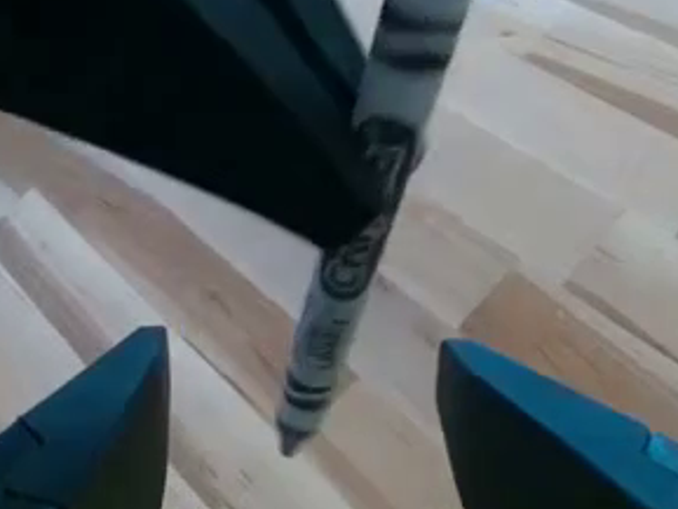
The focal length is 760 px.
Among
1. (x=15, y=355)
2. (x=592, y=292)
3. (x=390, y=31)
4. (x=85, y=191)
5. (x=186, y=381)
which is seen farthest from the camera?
(x=85, y=191)

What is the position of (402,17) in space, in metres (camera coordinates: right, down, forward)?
(0.006, -0.024, 0.078)

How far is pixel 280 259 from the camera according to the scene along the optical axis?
1.253 ft

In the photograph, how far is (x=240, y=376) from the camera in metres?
0.36

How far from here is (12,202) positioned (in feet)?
1.44

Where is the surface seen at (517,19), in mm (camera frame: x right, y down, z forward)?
(93, -125, 414)

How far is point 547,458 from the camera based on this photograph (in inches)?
3.13

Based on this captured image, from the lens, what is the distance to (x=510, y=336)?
0.34m

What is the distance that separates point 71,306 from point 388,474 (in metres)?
0.19

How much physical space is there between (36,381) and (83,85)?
0.33m

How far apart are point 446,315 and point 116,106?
0.28 m

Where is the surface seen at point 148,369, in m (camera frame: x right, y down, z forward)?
(-0.022, 0.013, 0.088)

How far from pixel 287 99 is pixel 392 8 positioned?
14mm

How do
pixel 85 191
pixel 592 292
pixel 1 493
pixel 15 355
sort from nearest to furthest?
pixel 1 493
pixel 592 292
pixel 15 355
pixel 85 191

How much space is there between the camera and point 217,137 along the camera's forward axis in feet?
0.28

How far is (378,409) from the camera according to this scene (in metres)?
0.34

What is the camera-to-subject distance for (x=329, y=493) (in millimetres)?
327

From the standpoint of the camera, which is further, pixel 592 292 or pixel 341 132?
pixel 592 292

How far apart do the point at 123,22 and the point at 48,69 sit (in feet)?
0.04

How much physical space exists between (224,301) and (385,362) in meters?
0.09

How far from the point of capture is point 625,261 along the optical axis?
0.34 metres

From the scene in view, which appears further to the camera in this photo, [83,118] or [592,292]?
[592,292]

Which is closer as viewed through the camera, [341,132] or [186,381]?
[341,132]
